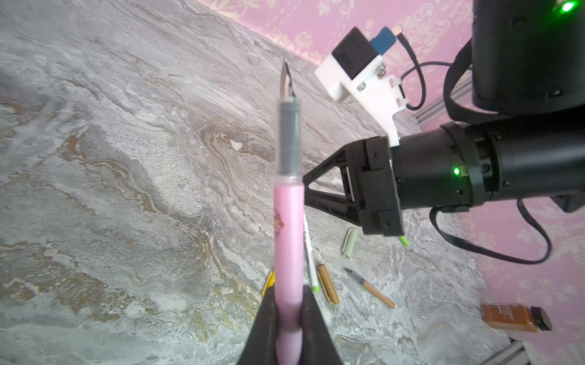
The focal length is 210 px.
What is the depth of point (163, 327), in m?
0.21
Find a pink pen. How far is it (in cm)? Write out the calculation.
Pixel: (289, 312)
Edges: (274, 212), (304, 213)
Size in the image = sqrt((304 - 274)**2 + (213 - 212)**2) = 30 px
Physical size ~ 1.1 cm
Depth = focal length * physical size / size in the image = 210 * 1.1 / 30 = 7.7 cm
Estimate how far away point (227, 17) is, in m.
0.49
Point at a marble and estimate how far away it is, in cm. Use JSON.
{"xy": [139, 88], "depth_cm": 30.2}
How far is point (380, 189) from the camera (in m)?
0.14
